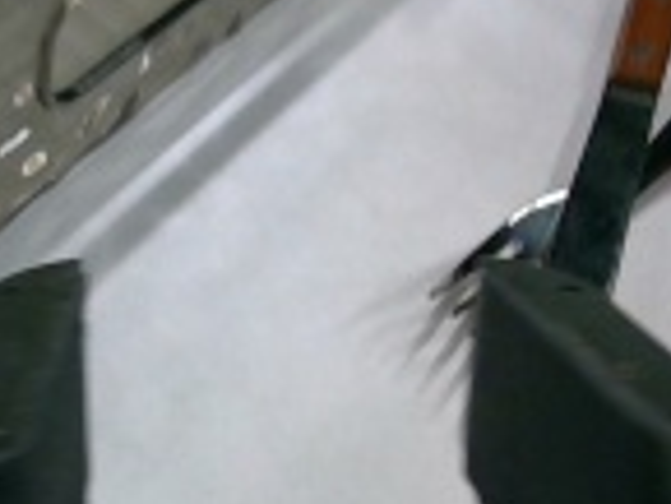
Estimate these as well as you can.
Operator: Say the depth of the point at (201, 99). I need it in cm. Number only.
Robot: 24.0
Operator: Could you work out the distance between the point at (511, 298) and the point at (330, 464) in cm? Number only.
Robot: 11.4
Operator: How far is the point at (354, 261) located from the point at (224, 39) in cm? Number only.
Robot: 6.5
